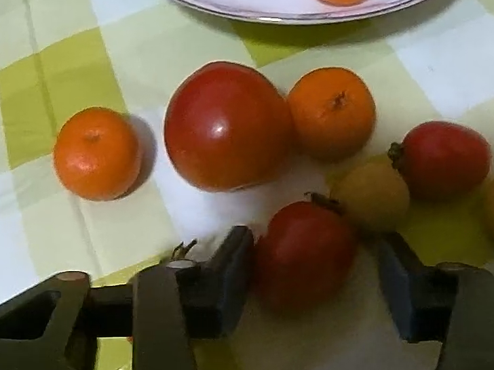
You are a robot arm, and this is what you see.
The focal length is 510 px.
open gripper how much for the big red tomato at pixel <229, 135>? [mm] Maybe 42 millimeters.
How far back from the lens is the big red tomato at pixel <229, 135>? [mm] 154 millimeters, roughly.
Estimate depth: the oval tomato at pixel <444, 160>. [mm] Approximately 168 millimeters.
